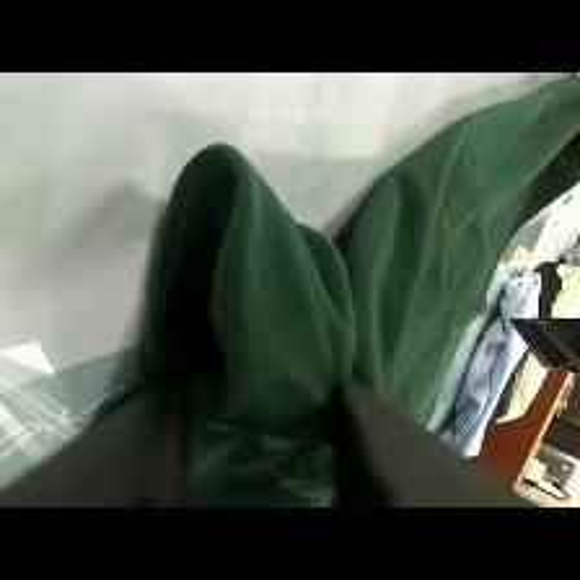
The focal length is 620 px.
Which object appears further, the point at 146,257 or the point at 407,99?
the point at 407,99

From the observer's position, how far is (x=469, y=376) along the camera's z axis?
0.839 metres

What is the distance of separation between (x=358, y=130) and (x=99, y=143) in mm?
157

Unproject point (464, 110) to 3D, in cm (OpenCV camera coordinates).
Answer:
(12.7, -12.4, 40.5)

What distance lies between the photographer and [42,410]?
0.637 ft

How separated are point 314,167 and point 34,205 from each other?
14.3 centimetres

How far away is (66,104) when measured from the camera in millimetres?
160

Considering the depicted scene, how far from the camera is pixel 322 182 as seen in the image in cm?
28.8

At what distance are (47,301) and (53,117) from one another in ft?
0.172

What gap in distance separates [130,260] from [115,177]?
3.0 cm

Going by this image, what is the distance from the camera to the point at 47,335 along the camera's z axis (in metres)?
0.185

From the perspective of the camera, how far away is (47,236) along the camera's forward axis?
0.171m

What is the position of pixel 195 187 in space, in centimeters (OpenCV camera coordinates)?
(-2.5, -3.7, 20.5)

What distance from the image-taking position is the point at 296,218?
280 mm

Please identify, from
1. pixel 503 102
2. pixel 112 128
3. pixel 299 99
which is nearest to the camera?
pixel 112 128

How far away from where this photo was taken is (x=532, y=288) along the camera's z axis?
83.8 centimetres

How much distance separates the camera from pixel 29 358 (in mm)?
182

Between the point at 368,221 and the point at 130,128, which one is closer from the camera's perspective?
the point at 130,128

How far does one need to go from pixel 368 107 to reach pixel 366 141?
0.69 inches

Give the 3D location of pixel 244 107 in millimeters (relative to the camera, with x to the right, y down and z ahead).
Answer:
(-9, -68, 220)

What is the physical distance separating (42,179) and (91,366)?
0.225 ft

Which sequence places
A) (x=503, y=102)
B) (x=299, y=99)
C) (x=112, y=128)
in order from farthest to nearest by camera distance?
1. (x=503, y=102)
2. (x=299, y=99)
3. (x=112, y=128)

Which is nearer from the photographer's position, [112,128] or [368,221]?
[112,128]
